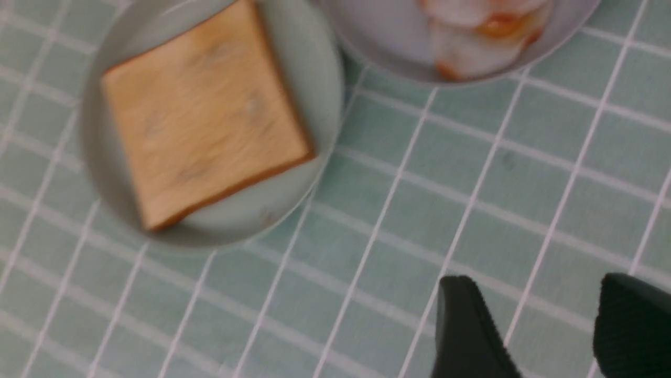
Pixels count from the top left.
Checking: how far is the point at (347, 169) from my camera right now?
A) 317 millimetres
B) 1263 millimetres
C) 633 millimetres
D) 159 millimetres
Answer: A) 317 millimetres
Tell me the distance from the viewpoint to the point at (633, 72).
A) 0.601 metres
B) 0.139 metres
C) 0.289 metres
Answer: C) 0.289 metres
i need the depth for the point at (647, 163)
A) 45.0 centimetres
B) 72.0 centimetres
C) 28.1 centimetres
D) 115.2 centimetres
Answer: C) 28.1 centimetres
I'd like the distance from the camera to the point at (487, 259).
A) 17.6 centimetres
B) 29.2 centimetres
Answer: B) 29.2 centimetres
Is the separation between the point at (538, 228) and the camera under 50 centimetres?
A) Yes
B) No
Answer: A) Yes
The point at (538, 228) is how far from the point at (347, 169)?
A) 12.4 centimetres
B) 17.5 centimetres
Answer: A) 12.4 centimetres
